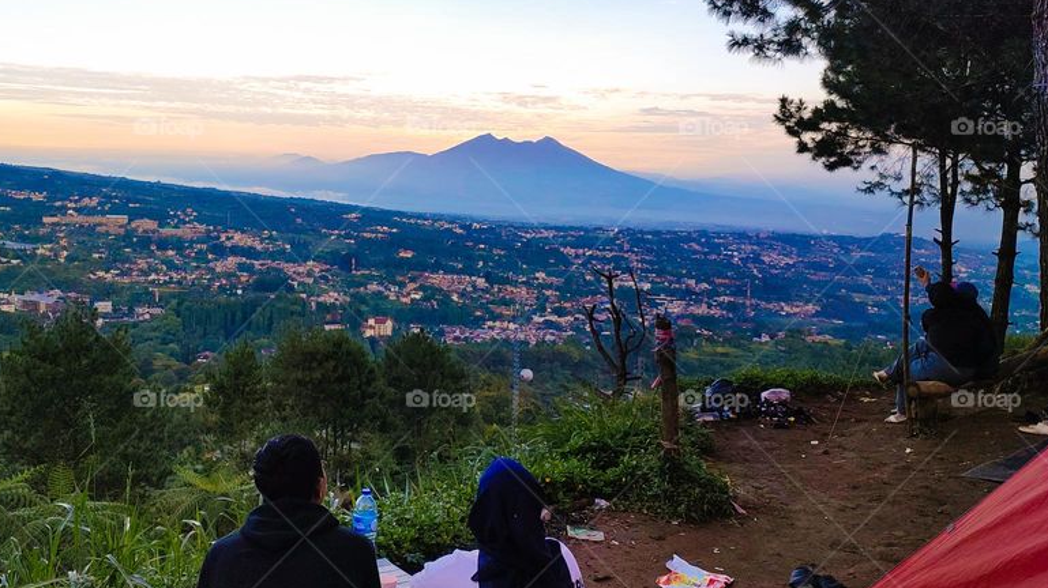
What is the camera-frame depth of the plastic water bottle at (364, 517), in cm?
426.4
